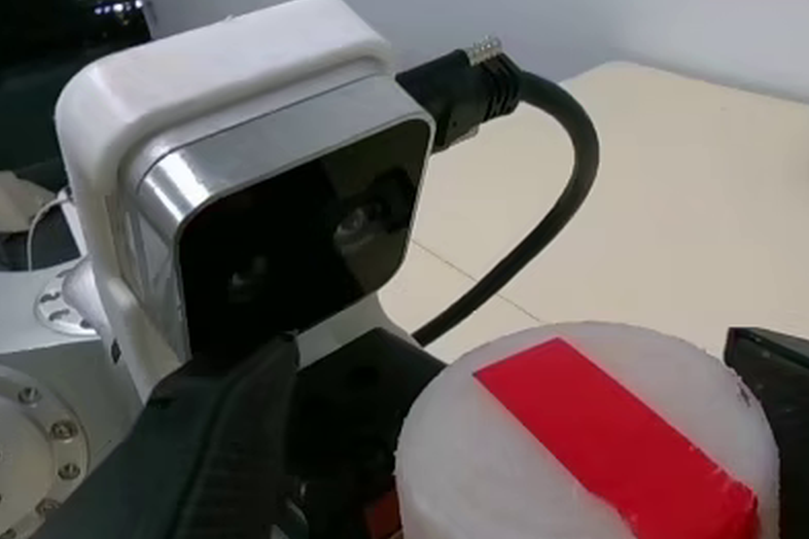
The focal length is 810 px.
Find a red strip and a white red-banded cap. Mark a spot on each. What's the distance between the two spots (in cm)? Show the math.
Red strip: pixel (684, 509), depth: about 7.8 cm
White red-banded cap: pixel (589, 468), depth: about 8.0 cm
Offset in the image plane: about 0.9 cm
Depth offset = 8.0 - 7.8 = 0.2 cm
Distance = sqrt(offset in the image plane^2 + depth offset^2) = sqrt(0.9^2 + 0.2^2) = 0.9 cm
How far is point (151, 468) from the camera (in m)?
0.067
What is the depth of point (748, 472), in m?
0.079
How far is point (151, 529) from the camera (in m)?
0.061
